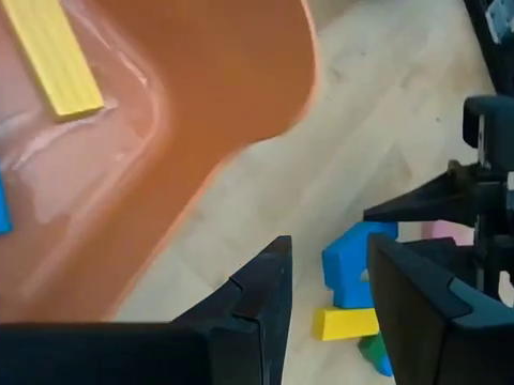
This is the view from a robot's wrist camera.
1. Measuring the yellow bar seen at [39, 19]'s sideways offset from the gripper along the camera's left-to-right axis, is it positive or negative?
Negative.
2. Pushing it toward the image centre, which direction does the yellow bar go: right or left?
Right.
